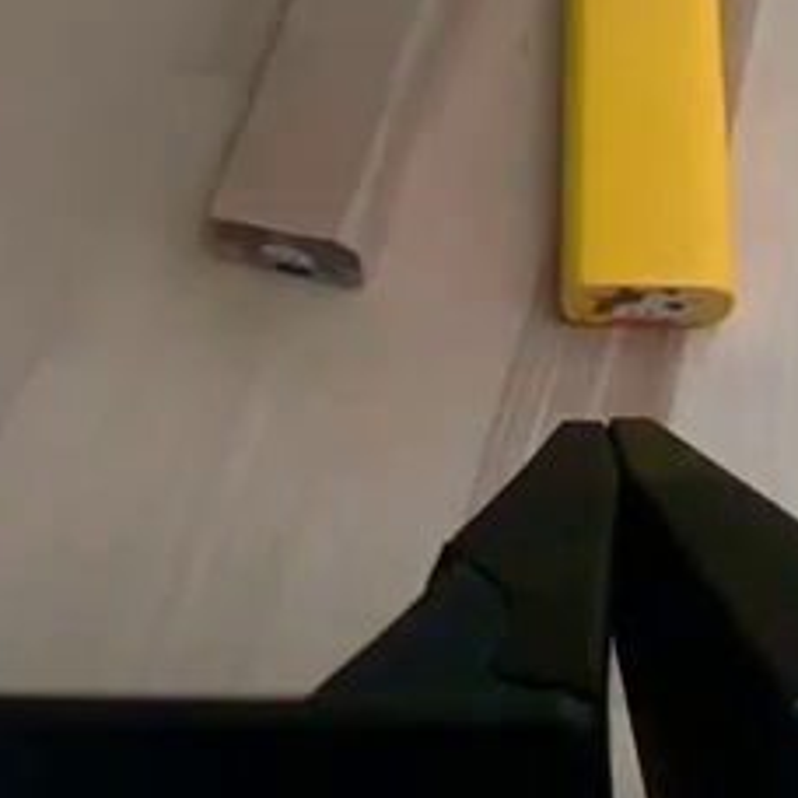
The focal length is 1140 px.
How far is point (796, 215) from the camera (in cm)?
17.9
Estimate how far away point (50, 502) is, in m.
0.160
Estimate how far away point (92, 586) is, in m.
0.155
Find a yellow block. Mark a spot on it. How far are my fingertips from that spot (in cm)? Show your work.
Where the fingertips would meet: at (617, 461), depth ≈ 10.9 cm
Yellow block: at (645, 103), depth ≈ 17.2 cm
Forward = object depth - fingertip depth = 17.2 - 10.9 = 6.3 cm
Right of the fingertips ≈ 1.0 cm
Down from the fingertips ≈ -4.3 cm
Total distance = √(forward² + right² + down²) = √(6.3² + 1.0² + (-4.3)²) = 7.7 cm
